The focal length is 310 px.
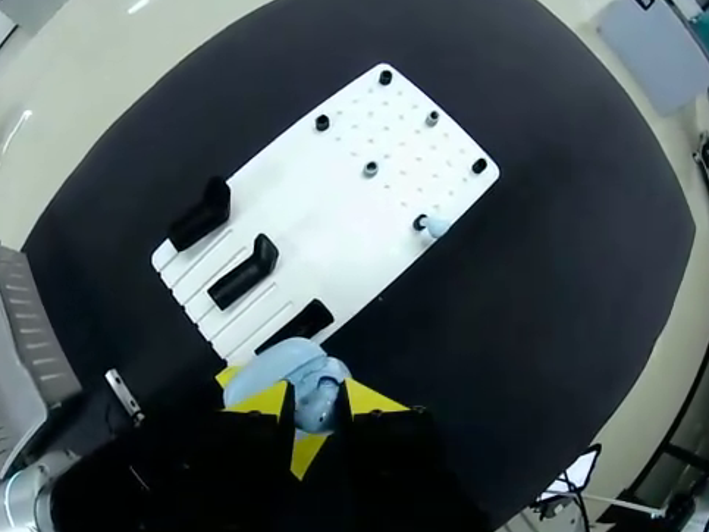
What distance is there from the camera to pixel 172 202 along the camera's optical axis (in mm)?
251

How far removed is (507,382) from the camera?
0.252 metres

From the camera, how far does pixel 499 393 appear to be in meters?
0.251

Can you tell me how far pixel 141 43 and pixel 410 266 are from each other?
0.448 meters

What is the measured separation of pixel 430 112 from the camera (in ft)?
0.822

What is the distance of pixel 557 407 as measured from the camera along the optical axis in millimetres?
252

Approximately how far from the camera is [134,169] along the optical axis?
25.3 cm

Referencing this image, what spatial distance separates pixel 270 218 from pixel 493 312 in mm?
210

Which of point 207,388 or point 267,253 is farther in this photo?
point 207,388

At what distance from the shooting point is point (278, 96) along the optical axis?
0.861ft

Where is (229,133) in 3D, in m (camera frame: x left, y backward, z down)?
(0.116, -0.258, -0.127)

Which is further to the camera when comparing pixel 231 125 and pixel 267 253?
pixel 231 125

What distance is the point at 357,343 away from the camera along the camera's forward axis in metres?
0.248

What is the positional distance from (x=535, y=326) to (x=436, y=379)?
0.109 meters

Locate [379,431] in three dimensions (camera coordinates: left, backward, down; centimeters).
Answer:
(-0.8, -8.1, 4.8)

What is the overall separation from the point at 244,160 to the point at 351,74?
0.138 meters

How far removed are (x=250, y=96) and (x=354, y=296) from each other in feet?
0.714

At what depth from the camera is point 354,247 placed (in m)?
0.250

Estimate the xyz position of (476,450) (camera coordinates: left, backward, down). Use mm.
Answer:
(-122, -245, 176)

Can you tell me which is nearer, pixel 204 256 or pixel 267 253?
pixel 267 253

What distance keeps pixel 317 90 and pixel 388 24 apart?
0.438 ft
